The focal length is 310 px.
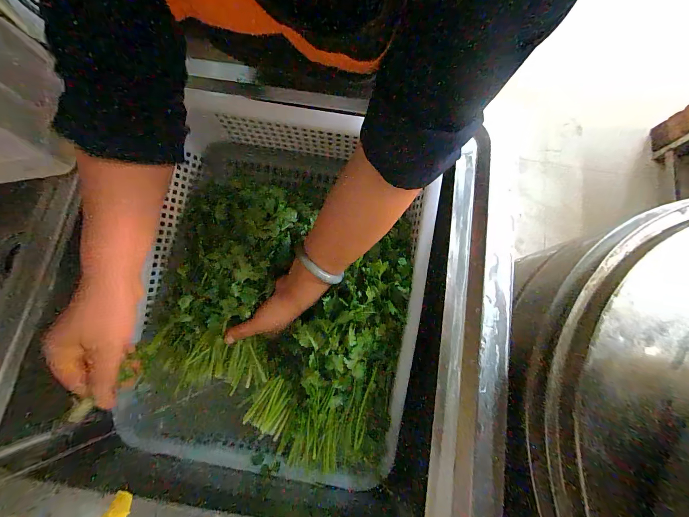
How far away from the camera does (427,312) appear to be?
38.7 cm

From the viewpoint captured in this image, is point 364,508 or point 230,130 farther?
point 230,130

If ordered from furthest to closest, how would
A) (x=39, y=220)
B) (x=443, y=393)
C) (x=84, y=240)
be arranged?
(x=39, y=220) > (x=443, y=393) > (x=84, y=240)

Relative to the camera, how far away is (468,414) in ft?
1.083

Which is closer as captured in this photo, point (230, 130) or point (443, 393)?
point (443, 393)

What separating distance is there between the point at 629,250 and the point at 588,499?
0.794 ft

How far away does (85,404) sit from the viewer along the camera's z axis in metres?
0.296

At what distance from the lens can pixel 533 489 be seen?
29.9cm

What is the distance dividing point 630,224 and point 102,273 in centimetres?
55.5

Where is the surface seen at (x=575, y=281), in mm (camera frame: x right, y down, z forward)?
(244, 24, 328)

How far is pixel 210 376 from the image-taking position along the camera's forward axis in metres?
0.418

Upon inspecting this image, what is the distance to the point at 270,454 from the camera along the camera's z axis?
1.321ft

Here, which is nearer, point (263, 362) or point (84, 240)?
point (84, 240)

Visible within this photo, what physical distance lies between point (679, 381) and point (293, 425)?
0.396 m

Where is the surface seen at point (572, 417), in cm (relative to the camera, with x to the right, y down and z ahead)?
(21.2, 14.7, 28.9)

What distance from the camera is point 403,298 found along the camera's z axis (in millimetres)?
400

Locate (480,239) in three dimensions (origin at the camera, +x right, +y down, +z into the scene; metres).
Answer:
(0.160, -0.022, 0.367)

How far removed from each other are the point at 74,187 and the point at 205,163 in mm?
161

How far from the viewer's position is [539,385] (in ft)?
1.030

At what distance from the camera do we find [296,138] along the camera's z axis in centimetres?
44.6

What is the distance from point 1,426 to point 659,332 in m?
0.670

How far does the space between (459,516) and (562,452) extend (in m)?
0.118

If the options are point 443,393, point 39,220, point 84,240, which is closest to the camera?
point 84,240
